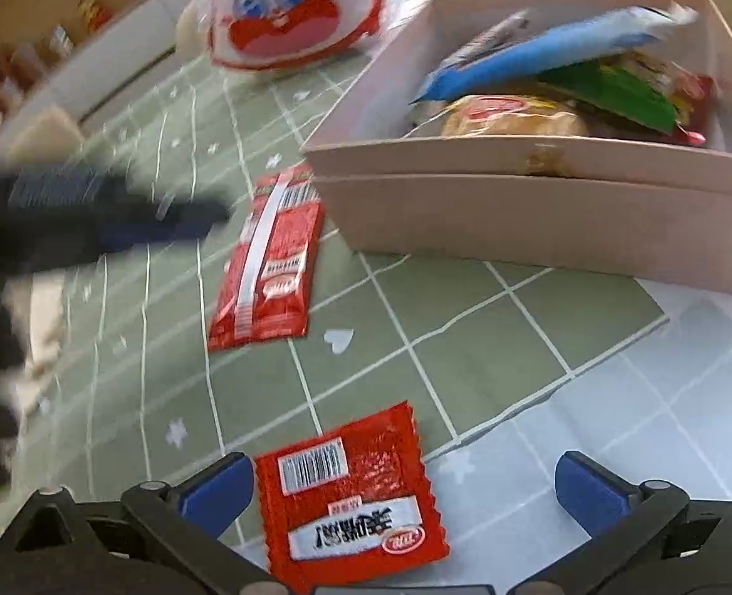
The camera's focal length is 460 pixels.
point (669, 529) camera depth ... 64 mm
depth reading for point (353, 490) ... 162 mm
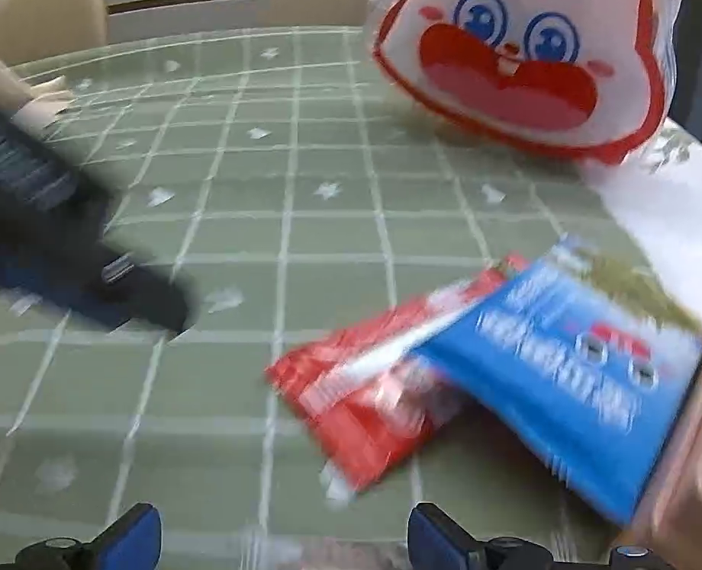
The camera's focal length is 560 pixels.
point (188, 473) camera depth ... 177 mm
depth reading for point (243, 263) ... 272 mm
